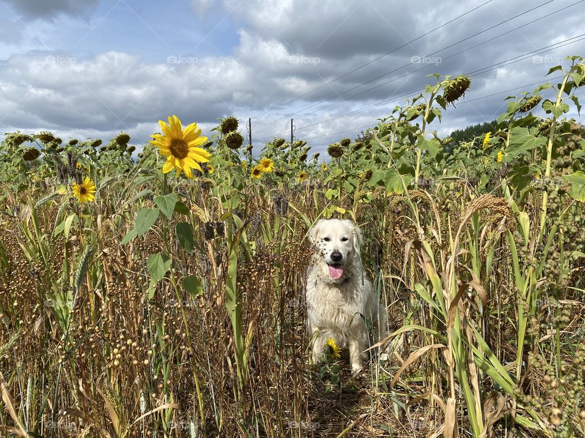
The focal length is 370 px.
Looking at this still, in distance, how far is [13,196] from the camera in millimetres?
4020

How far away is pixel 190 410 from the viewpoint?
187 centimetres

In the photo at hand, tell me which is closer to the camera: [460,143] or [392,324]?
[392,324]

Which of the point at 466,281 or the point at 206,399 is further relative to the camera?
the point at 466,281

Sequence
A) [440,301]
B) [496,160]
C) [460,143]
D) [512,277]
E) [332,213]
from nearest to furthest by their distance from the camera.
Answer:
[440,301]
[512,277]
[332,213]
[496,160]
[460,143]

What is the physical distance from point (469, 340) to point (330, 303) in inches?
66.6

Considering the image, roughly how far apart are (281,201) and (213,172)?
7.43 feet

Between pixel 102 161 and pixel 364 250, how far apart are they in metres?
6.55

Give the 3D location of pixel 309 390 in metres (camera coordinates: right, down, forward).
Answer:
(0.11, 1.05, 2.28)

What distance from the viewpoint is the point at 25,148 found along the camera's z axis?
444 centimetres

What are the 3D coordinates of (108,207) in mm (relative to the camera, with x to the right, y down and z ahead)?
(-1240, -80, 2506)

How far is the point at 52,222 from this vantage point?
3.26m

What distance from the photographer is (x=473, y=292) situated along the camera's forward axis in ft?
7.09

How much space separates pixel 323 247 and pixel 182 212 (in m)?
1.54

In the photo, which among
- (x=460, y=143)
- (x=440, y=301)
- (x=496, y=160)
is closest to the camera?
(x=440, y=301)

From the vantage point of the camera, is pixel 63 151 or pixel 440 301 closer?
pixel 440 301

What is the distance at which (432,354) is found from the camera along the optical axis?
1.83m

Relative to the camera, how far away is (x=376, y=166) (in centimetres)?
424

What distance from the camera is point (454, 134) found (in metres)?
31.6

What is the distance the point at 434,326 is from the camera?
195 cm

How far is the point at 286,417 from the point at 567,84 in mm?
2411

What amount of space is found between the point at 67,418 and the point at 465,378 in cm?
169

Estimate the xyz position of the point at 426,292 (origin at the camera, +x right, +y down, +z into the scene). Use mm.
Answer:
(601, 330, 1675)
